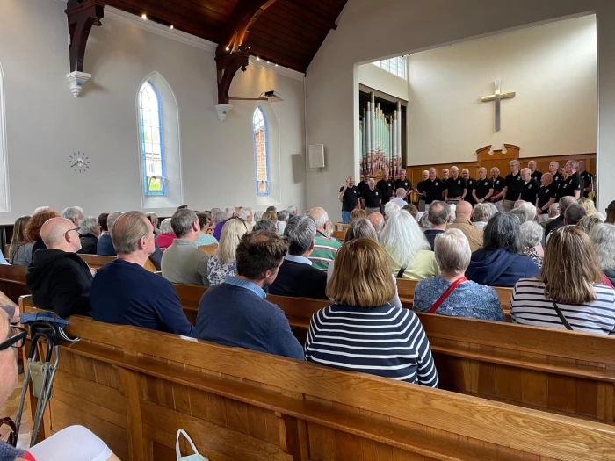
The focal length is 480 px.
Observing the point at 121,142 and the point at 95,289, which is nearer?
the point at 95,289

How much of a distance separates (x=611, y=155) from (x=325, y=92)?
659cm

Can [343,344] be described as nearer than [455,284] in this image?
Yes

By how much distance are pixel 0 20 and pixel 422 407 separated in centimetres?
825

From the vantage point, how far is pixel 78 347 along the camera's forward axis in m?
2.08

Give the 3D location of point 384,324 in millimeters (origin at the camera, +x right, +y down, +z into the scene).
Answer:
(252, 308, 1580)

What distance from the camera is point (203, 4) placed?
9.50 meters

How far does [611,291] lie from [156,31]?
9.33 meters

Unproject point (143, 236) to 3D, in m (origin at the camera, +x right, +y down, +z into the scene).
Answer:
(-0.79, 0.03, 2.33)

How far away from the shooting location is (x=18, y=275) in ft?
13.3

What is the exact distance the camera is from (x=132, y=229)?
2318 mm

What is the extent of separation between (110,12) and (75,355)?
7973 millimetres

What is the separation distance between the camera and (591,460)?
1.04 meters

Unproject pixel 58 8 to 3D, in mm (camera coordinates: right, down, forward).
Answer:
(-3975, -3548, 7703)

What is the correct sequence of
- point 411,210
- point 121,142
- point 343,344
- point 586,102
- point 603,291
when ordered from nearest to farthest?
point 343,344
point 603,291
point 411,210
point 121,142
point 586,102

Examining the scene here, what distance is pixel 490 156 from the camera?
13.6 metres

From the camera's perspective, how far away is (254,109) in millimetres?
11547

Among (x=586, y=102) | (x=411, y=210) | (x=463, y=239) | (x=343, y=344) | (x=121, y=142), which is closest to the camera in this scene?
(x=343, y=344)

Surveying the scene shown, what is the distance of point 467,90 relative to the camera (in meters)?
13.8

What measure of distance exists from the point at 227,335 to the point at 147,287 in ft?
1.91

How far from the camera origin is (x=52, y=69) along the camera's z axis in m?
7.62

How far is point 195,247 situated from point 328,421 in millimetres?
2432

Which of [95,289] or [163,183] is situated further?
[163,183]
